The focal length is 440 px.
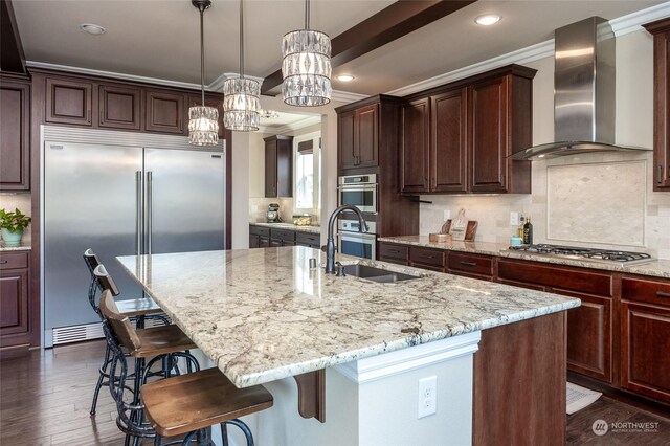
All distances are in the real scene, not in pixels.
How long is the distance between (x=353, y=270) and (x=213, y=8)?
199cm

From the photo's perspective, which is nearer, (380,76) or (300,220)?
(380,76)

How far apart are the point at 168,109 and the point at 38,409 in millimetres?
2899

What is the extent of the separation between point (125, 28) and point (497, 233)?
357 centimetres

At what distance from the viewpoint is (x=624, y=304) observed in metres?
2.67

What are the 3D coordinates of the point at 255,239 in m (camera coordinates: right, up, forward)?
(-1.37, -0.28, 7.58)

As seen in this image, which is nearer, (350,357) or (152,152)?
(350,357)

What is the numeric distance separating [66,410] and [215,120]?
6.62ft

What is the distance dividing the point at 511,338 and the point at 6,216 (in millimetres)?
4188

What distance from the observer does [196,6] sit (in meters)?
2.88

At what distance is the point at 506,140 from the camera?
3.68 m

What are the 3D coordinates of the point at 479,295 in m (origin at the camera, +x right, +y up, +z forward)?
(0.57, -0.29, 1.72)

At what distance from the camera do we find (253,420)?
1.85 metres

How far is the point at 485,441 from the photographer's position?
1499 millimetres

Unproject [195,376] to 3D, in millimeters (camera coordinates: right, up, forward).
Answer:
(-492, -540, 1540)

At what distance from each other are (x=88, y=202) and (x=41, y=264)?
66 cm

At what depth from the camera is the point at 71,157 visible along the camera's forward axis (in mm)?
3971

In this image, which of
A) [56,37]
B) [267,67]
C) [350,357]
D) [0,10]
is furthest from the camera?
[267,67]

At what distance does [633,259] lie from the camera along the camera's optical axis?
9.30ft

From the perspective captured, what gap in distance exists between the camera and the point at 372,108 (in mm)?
4738

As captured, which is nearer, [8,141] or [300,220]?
[8,141]

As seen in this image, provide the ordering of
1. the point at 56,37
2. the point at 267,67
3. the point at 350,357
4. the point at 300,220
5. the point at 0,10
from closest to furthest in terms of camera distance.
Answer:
1. the point at 350,357
2. the point at 0,10
3. the point at 56,37
4. the point at 267,67
5. the point at 300,220

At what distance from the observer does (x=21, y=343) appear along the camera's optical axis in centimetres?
376
